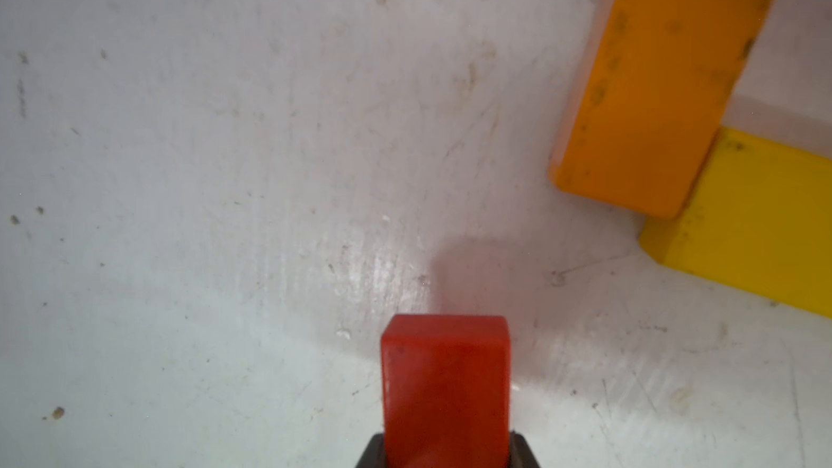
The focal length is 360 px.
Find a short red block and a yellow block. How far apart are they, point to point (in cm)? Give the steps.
Short red block: pixel (432, 398), depth ≈ 8.2 cm
Yellow block: pixel (799, 228), depth ≈ 7.8 cm
Offset in the image plane ≈ 8.9 cm
Depth offset = 8.2 - 7.8 = 0.4 cm
Distance = √(offset in the image plane² + depth offset²) = √(8.9² + 0.4²) = 8.9 cm
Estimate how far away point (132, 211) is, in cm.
11.0
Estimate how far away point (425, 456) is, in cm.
8.5
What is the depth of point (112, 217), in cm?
11.1
